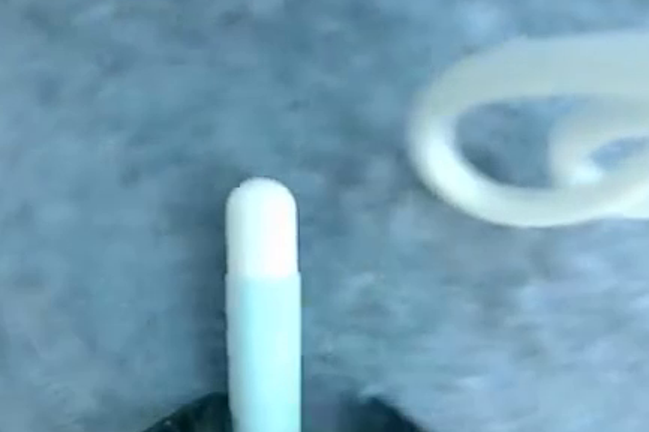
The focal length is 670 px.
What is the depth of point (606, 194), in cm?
10.3
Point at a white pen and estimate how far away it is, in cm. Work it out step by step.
Position in the image: (261, 209)
Opposite edges: (231, 412), (299, 410)
Apparent size = √((299 - 231)² + (412 - 410)²) = 68 px
Actual size ≈ 1.1 cm
Distance from the camera = focal length · actual size / apparent size = 670 · 1.1 / 68 = 10.8 cm
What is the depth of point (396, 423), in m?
0.114
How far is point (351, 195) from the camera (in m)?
0.109
